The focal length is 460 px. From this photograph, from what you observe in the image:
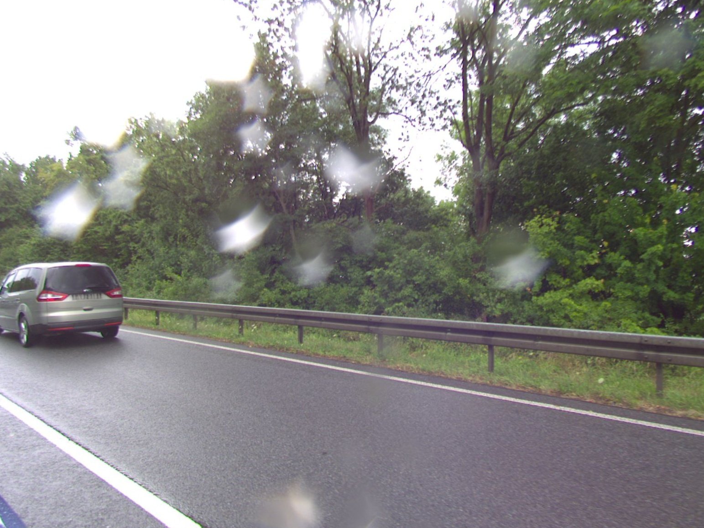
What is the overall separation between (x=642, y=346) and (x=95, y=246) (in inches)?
1030

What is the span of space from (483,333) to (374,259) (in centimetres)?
653

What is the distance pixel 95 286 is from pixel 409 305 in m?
6.65

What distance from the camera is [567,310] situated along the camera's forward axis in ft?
28.6

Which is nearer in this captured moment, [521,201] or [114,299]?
[114,299]

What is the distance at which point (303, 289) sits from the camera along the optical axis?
13.5 metres

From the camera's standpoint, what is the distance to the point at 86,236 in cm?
2545

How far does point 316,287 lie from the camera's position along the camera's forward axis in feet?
43.9

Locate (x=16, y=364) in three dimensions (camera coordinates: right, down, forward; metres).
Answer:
(-5.53, 1.61, 7.39)

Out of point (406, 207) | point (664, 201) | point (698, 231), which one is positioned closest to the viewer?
point (698, 231)

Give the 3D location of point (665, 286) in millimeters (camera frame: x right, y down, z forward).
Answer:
(5213, 372, 7674)

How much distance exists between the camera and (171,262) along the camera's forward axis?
61.3ft

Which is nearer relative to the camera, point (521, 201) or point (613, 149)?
point (613, 149)

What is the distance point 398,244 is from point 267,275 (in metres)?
4.56

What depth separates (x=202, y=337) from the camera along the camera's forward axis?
10494 mm

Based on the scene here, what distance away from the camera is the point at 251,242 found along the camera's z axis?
47.6 feet

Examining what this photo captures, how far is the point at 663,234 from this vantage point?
7882 mm

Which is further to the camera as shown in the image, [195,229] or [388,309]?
[195,229]

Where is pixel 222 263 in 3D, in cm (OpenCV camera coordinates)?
(-500, -2, 1754)

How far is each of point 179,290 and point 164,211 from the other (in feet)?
25.0

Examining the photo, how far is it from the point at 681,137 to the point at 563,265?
9.97ft

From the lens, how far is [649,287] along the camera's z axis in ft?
24.3

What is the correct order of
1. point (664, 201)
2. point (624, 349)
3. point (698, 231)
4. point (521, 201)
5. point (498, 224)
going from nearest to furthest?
point (624, 349)
point (698, 231)
point (664, 201)
point (521, 201)
point (498, 224)
